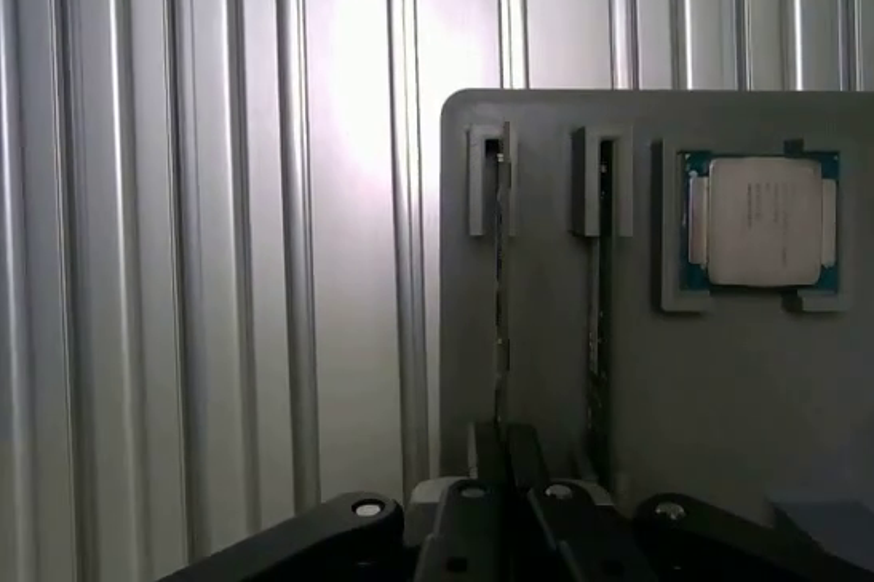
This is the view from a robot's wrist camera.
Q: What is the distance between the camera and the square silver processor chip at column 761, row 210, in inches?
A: 8.0 inches
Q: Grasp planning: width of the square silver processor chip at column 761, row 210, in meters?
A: 0.049 meters
